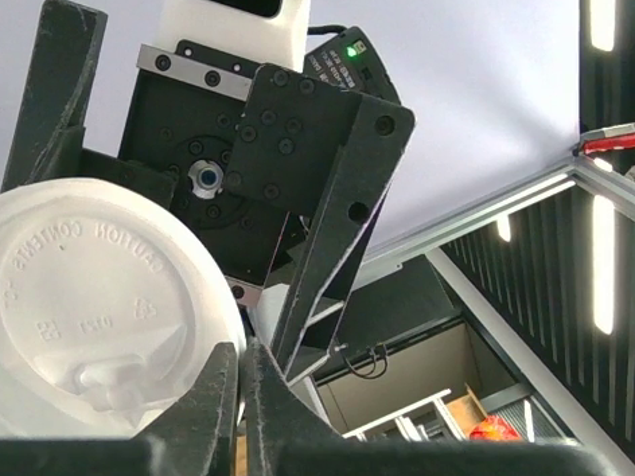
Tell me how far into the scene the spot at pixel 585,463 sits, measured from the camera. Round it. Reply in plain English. 3 cm or so.
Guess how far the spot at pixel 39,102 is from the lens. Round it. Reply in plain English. Roughly 19 cm.
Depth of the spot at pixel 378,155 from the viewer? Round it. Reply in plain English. Somewhere near 20 cm.
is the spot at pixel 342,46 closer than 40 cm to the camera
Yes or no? Yes.
